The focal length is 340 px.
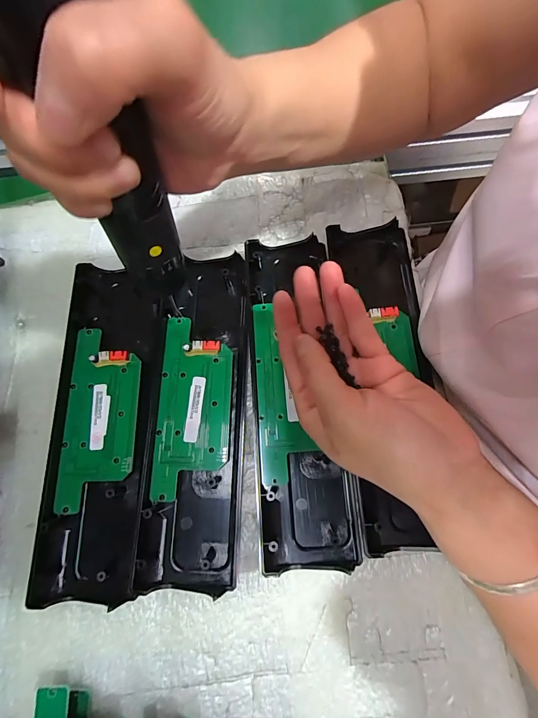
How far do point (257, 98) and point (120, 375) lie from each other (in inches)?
8.07

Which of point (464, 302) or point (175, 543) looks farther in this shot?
point (175, 543)

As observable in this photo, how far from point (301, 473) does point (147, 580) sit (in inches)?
4.94

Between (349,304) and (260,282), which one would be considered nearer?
(349,304)

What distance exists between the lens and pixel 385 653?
0.725 ft

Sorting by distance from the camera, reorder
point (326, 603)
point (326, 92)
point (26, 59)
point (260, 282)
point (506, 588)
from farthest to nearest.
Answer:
1. point (260, 282)
2. point (326, 603)
3. point (326, 92)
4. point (506, 588)
5. point (26, 59)

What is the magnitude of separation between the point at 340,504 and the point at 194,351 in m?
0.157

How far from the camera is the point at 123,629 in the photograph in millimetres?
230

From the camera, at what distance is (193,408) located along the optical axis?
0.257 m

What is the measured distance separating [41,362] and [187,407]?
0.440 feet

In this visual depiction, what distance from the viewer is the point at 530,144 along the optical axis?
13.8cm

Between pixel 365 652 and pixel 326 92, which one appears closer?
pixel 326 92

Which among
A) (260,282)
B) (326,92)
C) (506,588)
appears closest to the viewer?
(506,588)

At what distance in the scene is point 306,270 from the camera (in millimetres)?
208

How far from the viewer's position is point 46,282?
0.298 meters

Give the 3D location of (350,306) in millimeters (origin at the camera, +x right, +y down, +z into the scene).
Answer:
(48, -31, 202)

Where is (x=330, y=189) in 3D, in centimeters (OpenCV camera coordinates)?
(5.7, -15.7, 31.4)

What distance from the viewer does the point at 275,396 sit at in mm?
258

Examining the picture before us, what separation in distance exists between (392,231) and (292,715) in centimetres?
35.5

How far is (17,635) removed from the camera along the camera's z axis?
0.231m

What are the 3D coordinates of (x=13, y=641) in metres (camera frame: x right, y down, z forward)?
(-0.173, 0.191, 0.230)

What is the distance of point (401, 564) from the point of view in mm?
233

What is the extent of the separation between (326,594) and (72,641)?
0.572ft
